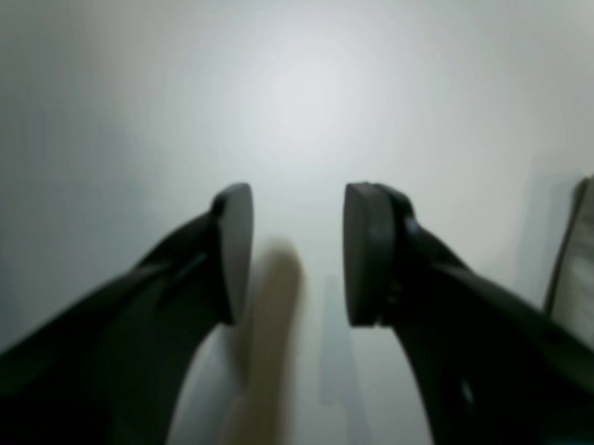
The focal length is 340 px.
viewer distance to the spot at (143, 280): 7 centimeters
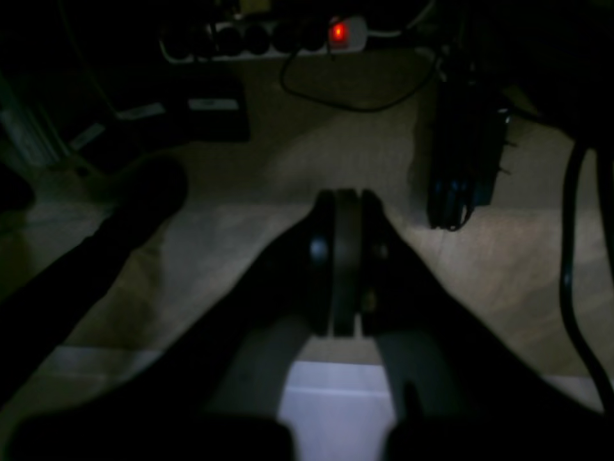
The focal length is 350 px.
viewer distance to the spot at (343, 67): 58 centimeters
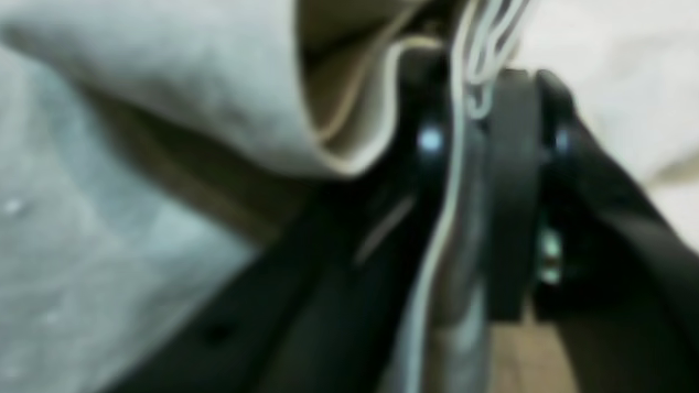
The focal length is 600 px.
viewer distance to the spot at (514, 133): 9 centimeters
